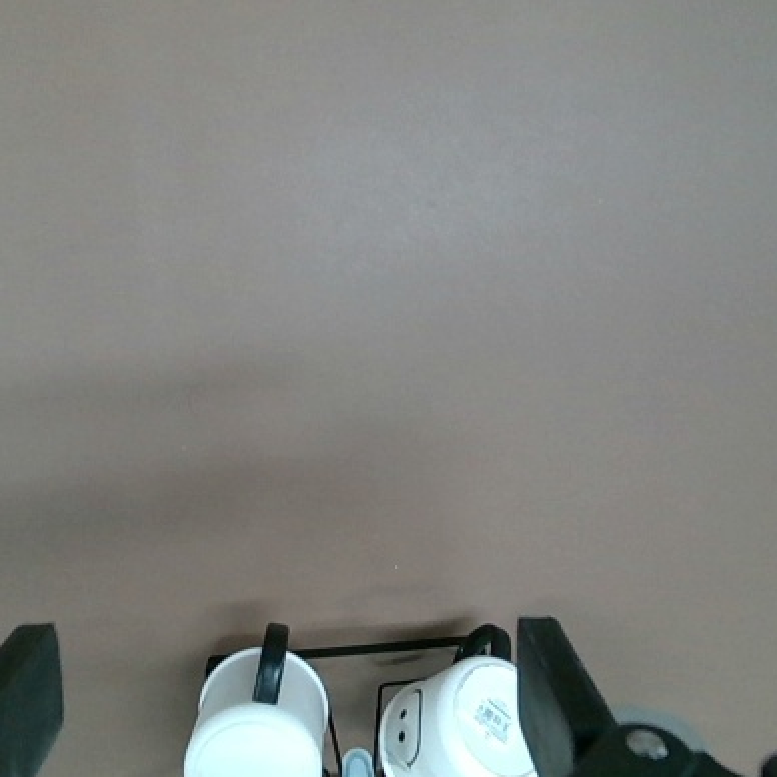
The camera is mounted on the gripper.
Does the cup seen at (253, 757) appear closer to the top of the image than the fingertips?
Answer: no
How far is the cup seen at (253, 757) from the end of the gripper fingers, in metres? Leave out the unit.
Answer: 0.37
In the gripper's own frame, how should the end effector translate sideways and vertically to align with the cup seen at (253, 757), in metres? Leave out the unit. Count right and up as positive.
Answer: (-0.04, -0.23)
